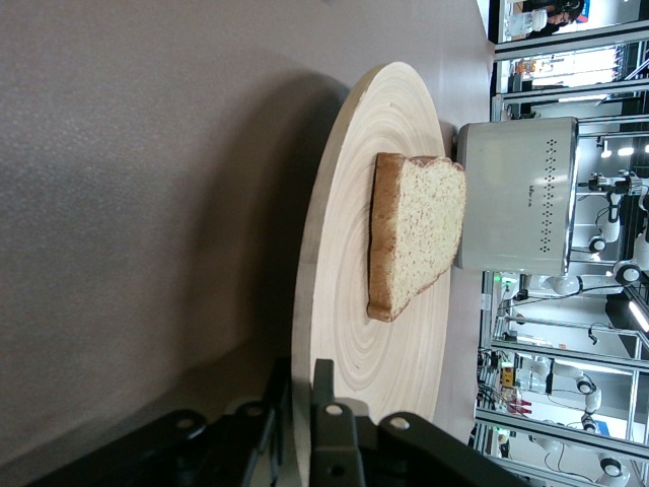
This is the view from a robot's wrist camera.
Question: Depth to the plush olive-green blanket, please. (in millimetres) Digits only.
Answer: No plush olive-green blanket in this image.

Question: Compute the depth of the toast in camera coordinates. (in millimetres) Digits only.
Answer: 283

